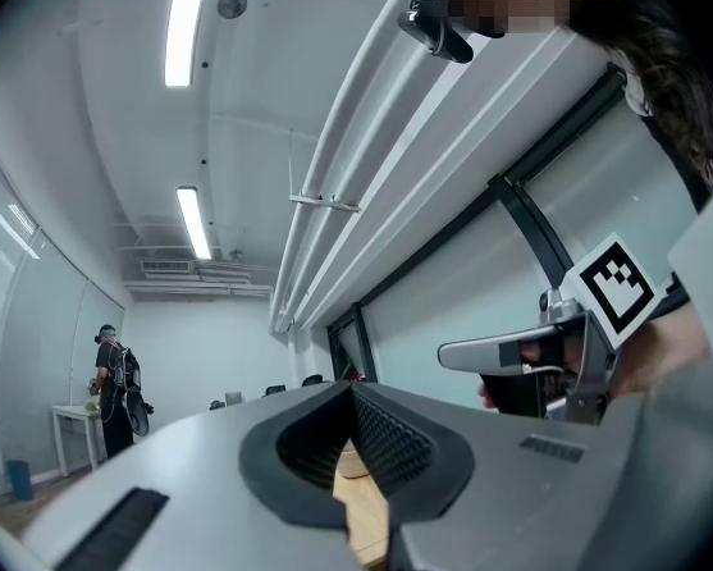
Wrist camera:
dist the surface at (420, 346) to the surface at (339, 332) (meters): 1.47
the surface at (339, 334) z distance from camera (meters): 2.74
the surface at (222, 228) depth from viewpoint (meters): 2.53
depth separation the surface at (420, 346) to the surface at (252, 206) (meters): 0.96
the surface at (339, 334) distance from the surface at (301, 127) (meters): 2.58
